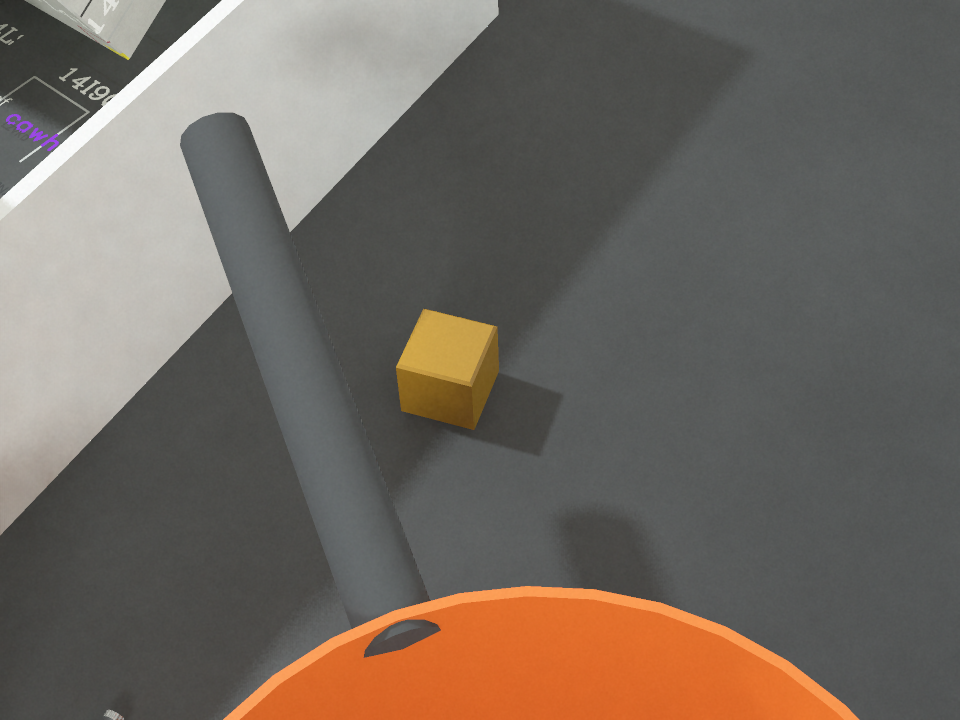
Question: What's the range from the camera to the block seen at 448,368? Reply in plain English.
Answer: The block seen at 448,368 sits 57cm from the camera.

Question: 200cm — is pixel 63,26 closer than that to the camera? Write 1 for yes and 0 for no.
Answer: 1

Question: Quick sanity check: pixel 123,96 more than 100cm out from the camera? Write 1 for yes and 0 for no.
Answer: 0

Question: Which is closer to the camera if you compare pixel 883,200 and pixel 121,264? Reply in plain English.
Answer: Pixel 883,200 and pixel 121,264 differ in depth, and the closer of them is pixel 121,264.

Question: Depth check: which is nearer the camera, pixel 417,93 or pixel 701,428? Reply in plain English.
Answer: Between pixel 417,93 and pixel 701,428, the one that comes first in depth is pixel 701,428.

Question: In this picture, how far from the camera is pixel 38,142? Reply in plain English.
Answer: Seen from the camera, pixel 38,142 lies at a depth of 65cm.

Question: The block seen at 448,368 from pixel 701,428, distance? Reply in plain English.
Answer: The distance from the block seen at 448,368 to pixel 701,428 is 10cm.

